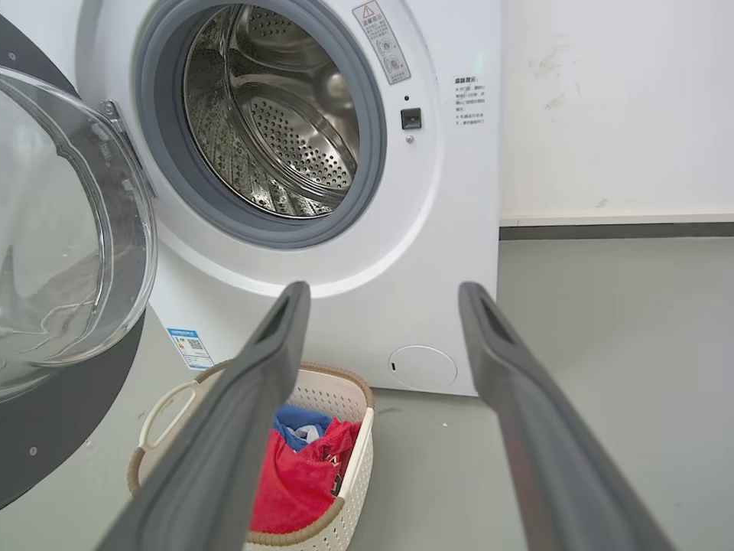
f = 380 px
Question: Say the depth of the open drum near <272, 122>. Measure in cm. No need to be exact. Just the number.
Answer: 84

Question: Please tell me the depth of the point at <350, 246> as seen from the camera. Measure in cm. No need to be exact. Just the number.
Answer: 54

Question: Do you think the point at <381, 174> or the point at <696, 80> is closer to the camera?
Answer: point at <381, 174>

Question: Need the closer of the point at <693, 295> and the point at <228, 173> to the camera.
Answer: point at <228, 173>

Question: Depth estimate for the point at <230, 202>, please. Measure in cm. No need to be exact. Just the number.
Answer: 60

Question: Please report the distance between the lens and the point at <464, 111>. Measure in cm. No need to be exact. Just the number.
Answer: 39

